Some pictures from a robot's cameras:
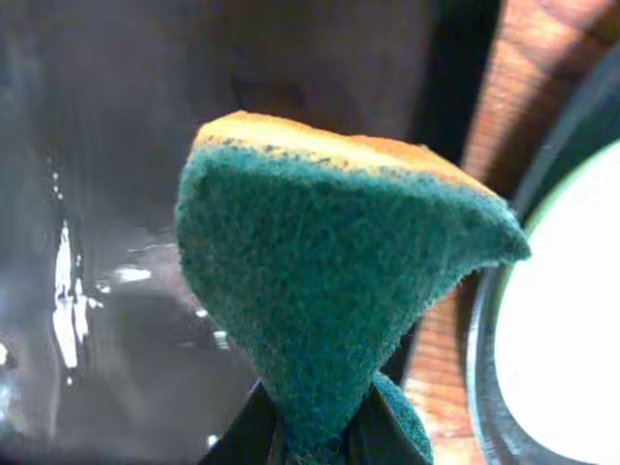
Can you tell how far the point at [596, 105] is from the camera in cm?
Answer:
17.9 centimeters
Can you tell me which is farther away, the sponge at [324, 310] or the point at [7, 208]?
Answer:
the point at [7, 208]
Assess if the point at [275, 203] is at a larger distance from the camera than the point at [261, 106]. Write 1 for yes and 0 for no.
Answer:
0
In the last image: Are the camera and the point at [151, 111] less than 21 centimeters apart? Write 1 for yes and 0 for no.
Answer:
1
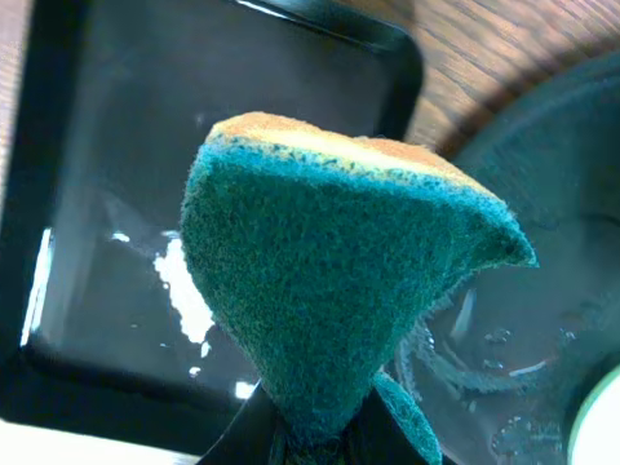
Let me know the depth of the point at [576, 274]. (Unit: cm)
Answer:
29.6 centimeters
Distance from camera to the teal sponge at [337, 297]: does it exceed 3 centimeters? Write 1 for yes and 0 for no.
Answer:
1
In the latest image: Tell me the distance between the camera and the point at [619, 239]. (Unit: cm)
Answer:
29.2 centimeters
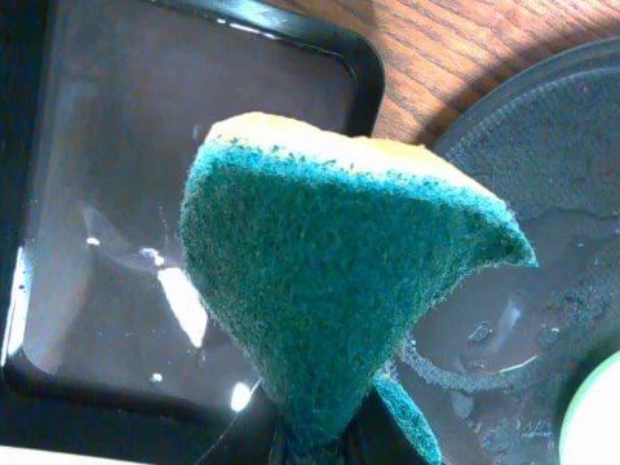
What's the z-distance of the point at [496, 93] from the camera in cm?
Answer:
25.0 centimeters
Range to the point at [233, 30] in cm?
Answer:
23.9 centimeters
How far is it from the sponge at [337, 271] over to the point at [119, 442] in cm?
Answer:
27.6 centimeters
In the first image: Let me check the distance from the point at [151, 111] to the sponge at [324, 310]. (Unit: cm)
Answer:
13.3 centimeters
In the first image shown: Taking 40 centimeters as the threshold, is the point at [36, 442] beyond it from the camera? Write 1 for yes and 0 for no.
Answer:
0
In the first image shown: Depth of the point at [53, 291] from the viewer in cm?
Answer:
18.3 centimeters
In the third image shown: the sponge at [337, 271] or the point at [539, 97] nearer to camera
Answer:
the sponge at [337, 271]
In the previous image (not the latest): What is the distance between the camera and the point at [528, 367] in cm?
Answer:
31.3 centimeters
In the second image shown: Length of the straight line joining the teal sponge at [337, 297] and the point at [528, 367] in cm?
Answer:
31.1 centimeters
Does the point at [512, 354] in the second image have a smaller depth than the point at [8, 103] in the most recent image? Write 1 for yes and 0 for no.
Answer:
0
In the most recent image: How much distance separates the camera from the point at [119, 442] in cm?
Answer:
27.1 centimeters
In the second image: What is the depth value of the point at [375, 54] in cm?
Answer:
24.6 centimeters
